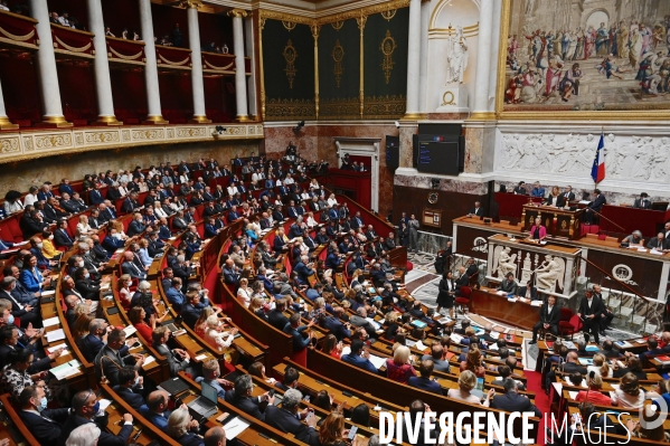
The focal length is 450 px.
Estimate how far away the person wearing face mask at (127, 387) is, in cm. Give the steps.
Opposite edges: (133, 366), (134, 408)
Actual span: about 36.5 cm
Span in pixels = sqrt((134 - 133)^2 + (408 - 366)^2) = 42 px
Distance from the camera = focal length * actual span / span in pixels = 450 * 36.5 / 42 = 391.1 cm
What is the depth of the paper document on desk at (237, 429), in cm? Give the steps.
Opposite edges: (226, 439), (248, 423)
Actual span: about 22.5 cm
Span in pixels = sqrt((248 - 226)^2 + (439 - 423)^2) = 27 px
Distance from the camera = focal length * actual span / span in pixels = 450 * 22.5 / 27 = 375.0 cm
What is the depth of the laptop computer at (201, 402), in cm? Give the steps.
Opposite edges: (214, 387), (197, 414)
Actual span: about 27.5 cm
Span in pixels = sqrt((214 - 197)^2 + (414 - 387)^2) = 32 px
Distance from the camera = focal length * actual span / span in pixels = 450 * 27.5 / 32 = 386.7 cm
